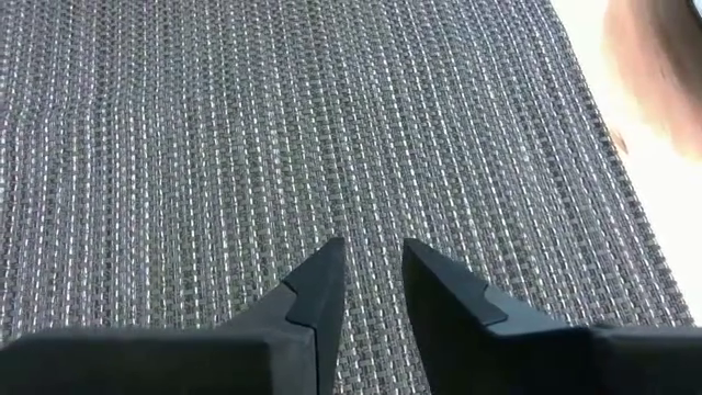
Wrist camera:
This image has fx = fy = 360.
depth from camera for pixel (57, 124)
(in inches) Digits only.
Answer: 7.6
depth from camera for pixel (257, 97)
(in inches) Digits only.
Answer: 7.7
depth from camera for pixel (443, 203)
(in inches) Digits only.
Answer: 6.9
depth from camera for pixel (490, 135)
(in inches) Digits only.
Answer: 7.3
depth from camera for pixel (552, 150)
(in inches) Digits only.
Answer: 7.2
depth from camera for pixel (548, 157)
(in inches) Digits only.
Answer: 7.1
